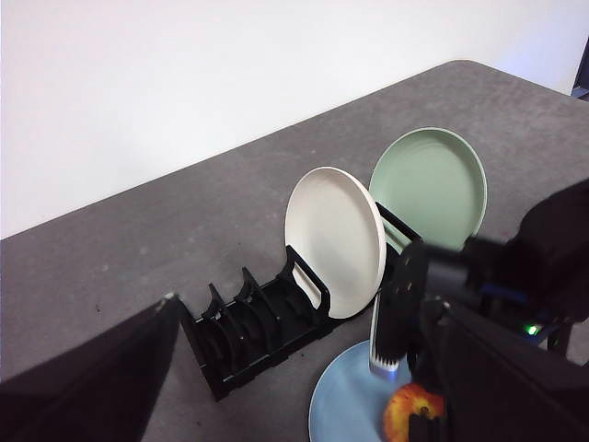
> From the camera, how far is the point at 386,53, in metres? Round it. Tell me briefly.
The distance between the lens and the point at 386,53 is 0.99 metres.
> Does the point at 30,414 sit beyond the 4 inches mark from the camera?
No
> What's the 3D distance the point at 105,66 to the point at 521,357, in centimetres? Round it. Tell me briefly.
A string stretched from the point at 105,66 to the point at 521,357 would measure 79 centimetres.
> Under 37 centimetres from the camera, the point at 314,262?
No
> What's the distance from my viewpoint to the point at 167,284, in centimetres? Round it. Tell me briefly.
The point at 167,284 has a depth from the camera of 66 centimetres.
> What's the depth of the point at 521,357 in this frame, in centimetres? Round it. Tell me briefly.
The point at 521,357 has a depth from the camera of 9 centimetres.
